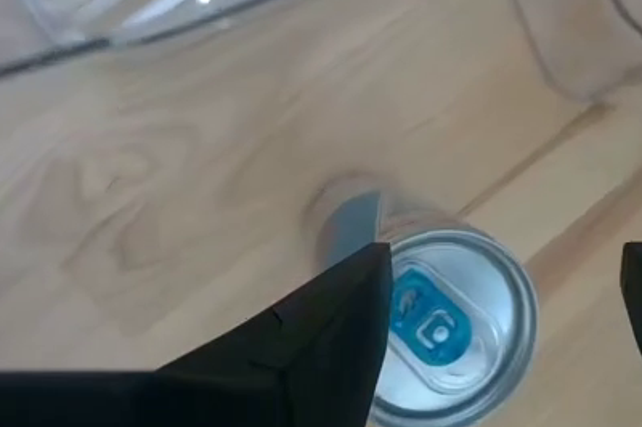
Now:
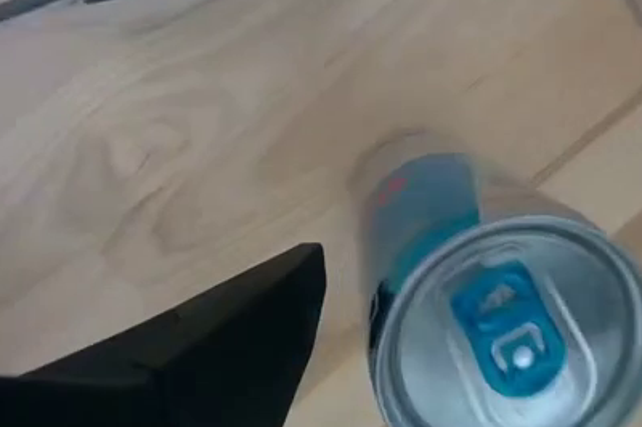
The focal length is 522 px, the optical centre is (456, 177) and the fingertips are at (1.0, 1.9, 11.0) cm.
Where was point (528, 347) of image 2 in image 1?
[443, 326]
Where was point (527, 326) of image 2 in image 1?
[436, 312]
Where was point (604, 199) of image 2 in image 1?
[519, 230]
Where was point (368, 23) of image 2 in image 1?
[321, 74]
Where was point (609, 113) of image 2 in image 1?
[522, 159]
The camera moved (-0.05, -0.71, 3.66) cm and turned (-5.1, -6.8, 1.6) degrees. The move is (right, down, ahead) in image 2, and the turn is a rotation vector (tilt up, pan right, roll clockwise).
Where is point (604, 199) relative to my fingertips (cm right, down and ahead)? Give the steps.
In image 1: (519, 230)
Lens distortion: small
Without the rotation = (519, 230) rotated by (5.1, 6.8, -1.6) degrees = (583, 181)
Parallax in x = 583 - 604 = -21 px
Pixels from centre = 583 - 456 = 127 px
Depth = (focal length · move right - pixels from centre · move ahead) / parallax = (522 · (-0.05) - 127 · 3.66) / (-21) = (-26.1 - 464.82) / (-21) = -490.92 / (-21) = 23.4 cm
Right of the camera = (x - centre x) · depth / focal length = (604 - 456) · 23.4 / 522 = 6.6 cm
Down from the camera = (y - centre y) · depth / focal length = (199 - 177) · 23.4 / 522 = 1.0 cm
Offset = (right, down, depth) - fingertips = (6.6, 1.0, 23.4) - (1.0, 1.9, 11.0) = (5.6, -0.9, 12.4) cm
Would the fingertips close on that exact spot? no
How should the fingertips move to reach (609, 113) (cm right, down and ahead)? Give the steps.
In image 1: (522, 159)
Lens distortion: small
Without the rotation = (522, 159) rotated by (5.1, 6.8, -1.6) degrees = (586, 108)
Parallax in x = 586 - 609 = -23 px
Pixels from centre = 586 - 456 = 130 px
Depth = (focal length · move right - pixels from centre · move ahead) / parallax = (522 · (-0.05) - 130 · 3.66) / (-23) = (-26.1 - 475.8) / (-23) = -501.9 / (-23) = 21.8 cm
Right of the camera = (x - centre x) · depth / focal length = (609 - 456) · 21.8 / 522 = 6.4 cm
Down from the camera = (y - centre y) · depth / focal length = (113 - 177) · 21.8 / 522 = -2.7 cm
Offset = (right, down, depth) - fingertips = (6.4, -2.7, 21.8) - (1.0, 1.9, 11.0) = (5.4, -4.6, 10.8) cm
Would the fingertips close on that exact spot? no
